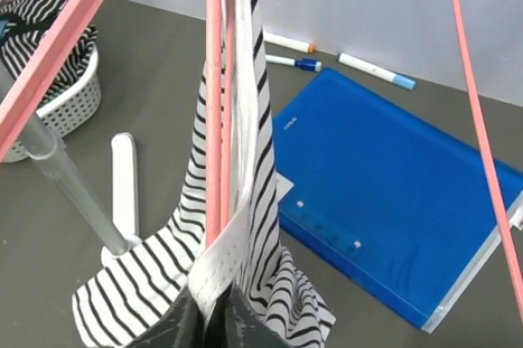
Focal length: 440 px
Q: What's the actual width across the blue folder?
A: 33 centimetres
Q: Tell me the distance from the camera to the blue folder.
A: 55 centimetres
